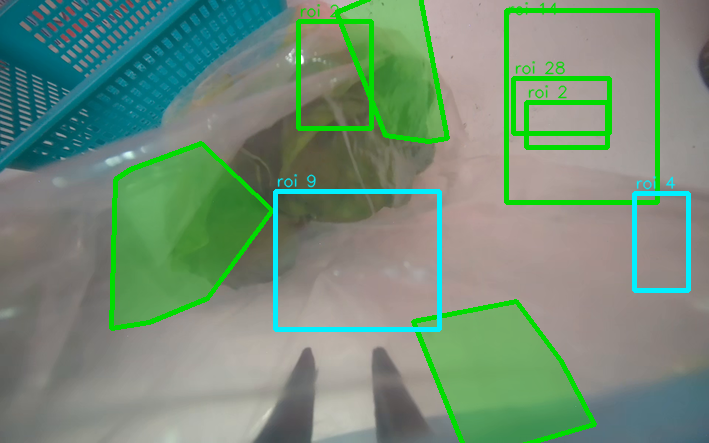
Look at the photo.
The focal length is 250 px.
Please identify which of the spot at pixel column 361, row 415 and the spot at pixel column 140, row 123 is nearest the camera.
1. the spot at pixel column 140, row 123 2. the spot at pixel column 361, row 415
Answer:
2. the spot at pixel column 361, row 415
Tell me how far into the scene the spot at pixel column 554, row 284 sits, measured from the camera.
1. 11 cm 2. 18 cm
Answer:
2. 18 cm
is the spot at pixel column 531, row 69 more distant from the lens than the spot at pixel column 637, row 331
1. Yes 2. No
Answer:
1. Yes
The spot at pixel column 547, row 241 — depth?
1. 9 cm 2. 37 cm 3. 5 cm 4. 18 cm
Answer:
4. 18 cm
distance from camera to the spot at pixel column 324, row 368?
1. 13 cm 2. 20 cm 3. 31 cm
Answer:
2. 20 cm
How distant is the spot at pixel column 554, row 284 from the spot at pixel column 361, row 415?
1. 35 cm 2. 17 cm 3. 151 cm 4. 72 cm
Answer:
2. 17 cm
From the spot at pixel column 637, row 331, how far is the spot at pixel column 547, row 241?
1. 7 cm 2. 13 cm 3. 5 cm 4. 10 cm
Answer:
1. 7 cm
